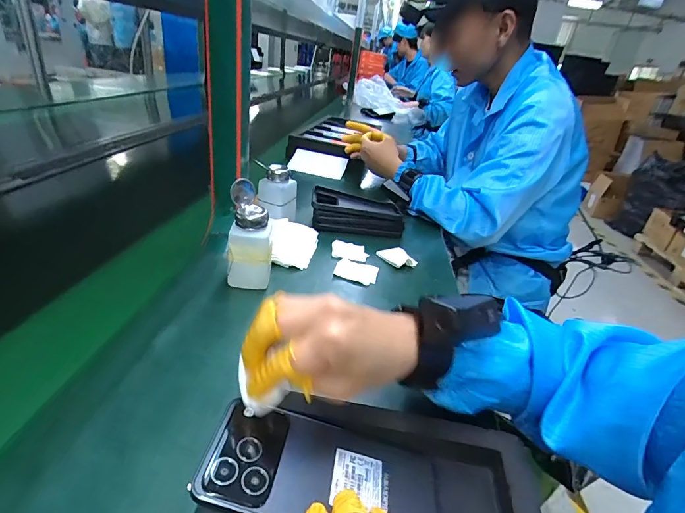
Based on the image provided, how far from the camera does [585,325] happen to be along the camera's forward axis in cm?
32.7

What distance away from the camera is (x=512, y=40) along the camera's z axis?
28.62 inches

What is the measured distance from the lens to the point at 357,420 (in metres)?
0.301

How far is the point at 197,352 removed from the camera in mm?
382

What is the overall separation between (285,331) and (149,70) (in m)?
2.306

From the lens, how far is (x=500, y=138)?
0.724 metres

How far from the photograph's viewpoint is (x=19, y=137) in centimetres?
143.3

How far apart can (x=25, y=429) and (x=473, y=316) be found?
346mm

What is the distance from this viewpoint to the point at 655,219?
2019mm

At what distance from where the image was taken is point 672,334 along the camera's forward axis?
1.961 meters

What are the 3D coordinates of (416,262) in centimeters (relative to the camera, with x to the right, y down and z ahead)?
(12.0, 0.9, 60.8)

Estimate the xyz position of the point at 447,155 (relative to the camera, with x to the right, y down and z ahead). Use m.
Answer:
(0.288, -0.277, 1.029)

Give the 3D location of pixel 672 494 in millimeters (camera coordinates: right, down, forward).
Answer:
(190, 137, 217)

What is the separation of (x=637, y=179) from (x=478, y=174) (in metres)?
2.130

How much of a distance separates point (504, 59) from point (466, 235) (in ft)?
1.224

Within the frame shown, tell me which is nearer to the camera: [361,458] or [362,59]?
[361,458]

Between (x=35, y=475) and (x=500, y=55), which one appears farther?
(x=500, y=55)

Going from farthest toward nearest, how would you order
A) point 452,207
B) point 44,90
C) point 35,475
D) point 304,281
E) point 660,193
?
point 660,193 → point 44,90 → point 452,207 → point 304,281 → point 35,475

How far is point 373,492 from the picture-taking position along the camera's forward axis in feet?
0.847

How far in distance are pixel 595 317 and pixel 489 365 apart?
7.013ft

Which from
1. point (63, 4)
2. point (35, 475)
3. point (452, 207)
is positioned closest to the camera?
point (35, 475)

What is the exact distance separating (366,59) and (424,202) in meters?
1.914

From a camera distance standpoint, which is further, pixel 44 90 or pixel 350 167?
pixel 44 90
